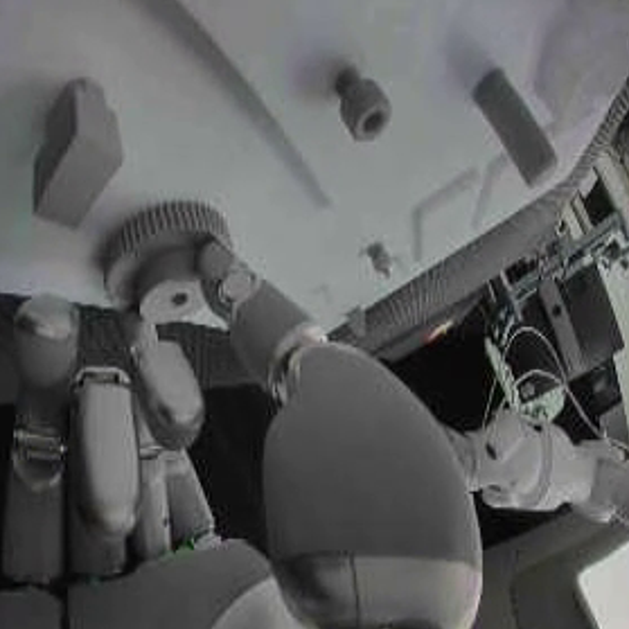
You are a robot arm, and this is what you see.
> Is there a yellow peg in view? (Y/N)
N
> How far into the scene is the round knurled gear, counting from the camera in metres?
0.104
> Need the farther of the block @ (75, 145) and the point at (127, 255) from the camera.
point at (127, 255)
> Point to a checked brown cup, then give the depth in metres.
Can't see any checked brown cup
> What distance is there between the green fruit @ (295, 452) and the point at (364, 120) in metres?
No green fruit visible
